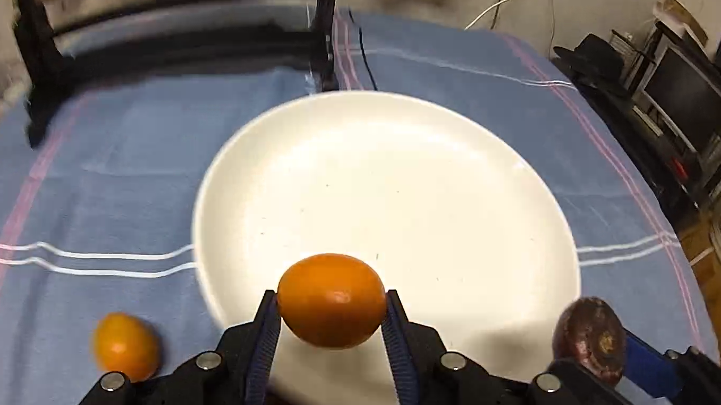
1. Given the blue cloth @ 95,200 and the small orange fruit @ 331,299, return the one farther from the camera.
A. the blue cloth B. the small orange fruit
A
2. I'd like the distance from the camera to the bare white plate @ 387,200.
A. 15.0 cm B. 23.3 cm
B
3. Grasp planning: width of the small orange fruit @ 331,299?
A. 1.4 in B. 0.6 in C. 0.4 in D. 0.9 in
A
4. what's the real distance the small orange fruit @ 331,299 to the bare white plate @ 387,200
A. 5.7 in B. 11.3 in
A
